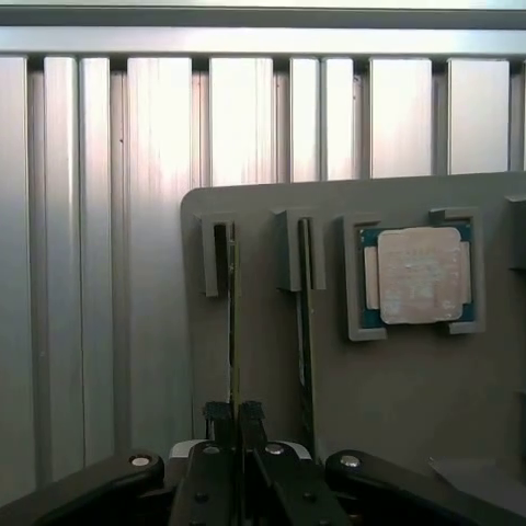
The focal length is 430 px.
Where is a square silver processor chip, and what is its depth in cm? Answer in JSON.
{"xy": [421, 290], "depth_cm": 19.4}
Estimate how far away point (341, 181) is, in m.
0.21
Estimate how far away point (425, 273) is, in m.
0.19
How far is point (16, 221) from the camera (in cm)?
20.9
